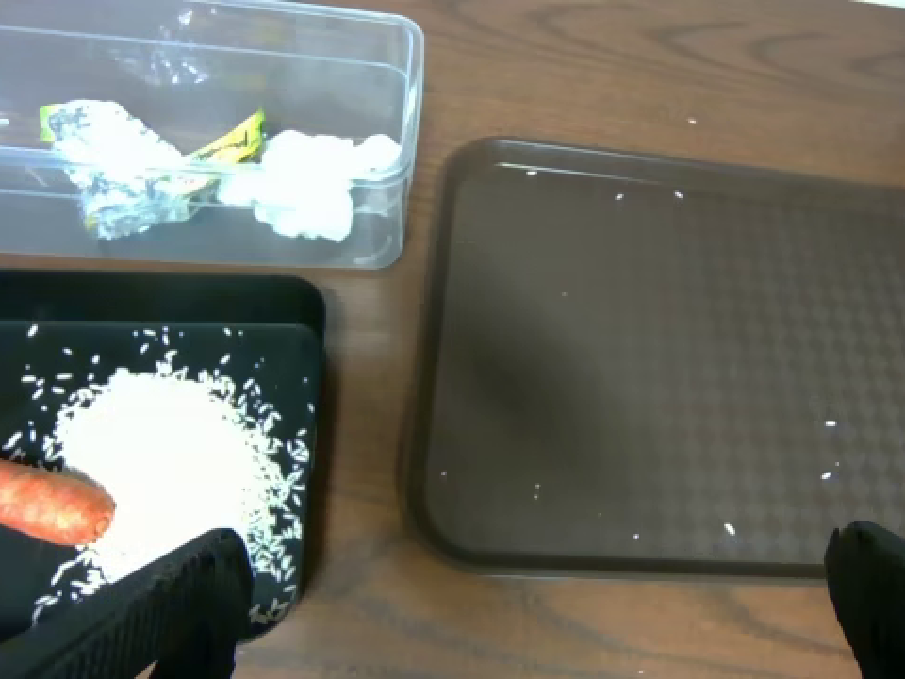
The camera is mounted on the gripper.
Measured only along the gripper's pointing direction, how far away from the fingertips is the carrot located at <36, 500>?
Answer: approximately 6.1in
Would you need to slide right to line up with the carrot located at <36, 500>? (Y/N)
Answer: N
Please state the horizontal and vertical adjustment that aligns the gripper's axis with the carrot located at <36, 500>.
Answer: 9.5in left / 4.9in down
